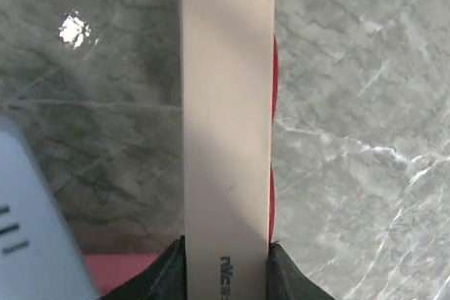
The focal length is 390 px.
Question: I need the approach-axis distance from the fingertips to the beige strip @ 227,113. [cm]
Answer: 1.3 cm from the fingertips.

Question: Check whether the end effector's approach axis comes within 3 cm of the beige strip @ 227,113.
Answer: no

